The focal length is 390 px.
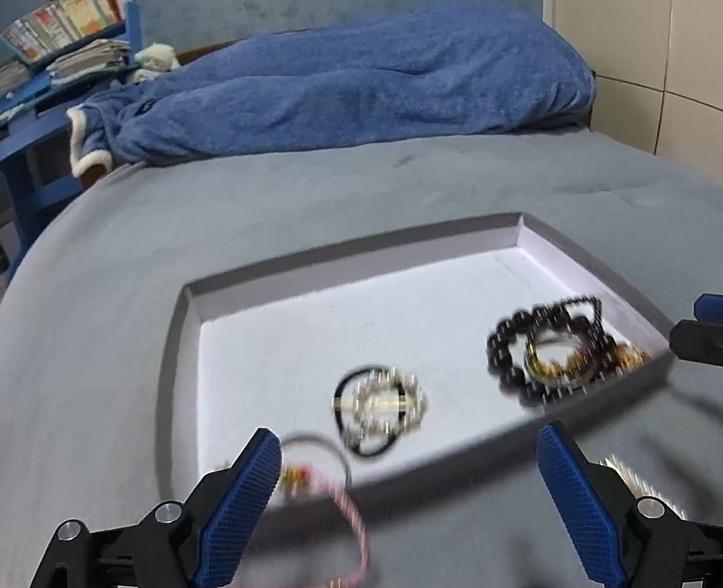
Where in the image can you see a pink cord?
(363,549)

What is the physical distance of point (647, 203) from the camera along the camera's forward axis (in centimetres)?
45.1

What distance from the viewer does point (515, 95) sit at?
0.827 meters

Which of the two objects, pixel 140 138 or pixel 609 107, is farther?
pixel 609 107

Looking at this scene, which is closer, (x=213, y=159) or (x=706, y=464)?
(x=706, y=464)

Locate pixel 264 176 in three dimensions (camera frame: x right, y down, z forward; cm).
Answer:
(-17.1, -20.4, 64.0)

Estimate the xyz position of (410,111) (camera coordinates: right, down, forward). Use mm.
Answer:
(108, -448, 871)

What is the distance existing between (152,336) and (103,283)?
0.161 m

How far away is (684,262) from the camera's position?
310mm

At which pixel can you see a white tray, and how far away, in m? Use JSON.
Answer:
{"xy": [259, 355], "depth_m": 0.251}

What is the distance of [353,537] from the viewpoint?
5.76 inches

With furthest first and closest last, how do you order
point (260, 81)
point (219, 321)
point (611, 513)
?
point (260, 81) > point (219, 321) > point (611, 513)

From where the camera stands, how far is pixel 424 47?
0.919 metres

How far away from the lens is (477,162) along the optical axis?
2.008 ft

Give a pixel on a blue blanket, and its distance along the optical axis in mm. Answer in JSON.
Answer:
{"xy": [348, 83], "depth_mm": 851}

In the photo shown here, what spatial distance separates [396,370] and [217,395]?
112 mm

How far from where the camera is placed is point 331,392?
0.719 ft

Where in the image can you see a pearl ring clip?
[379,406]

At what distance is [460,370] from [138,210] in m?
0.594

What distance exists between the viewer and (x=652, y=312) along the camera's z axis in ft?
0.666

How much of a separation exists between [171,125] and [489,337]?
35.50 inches
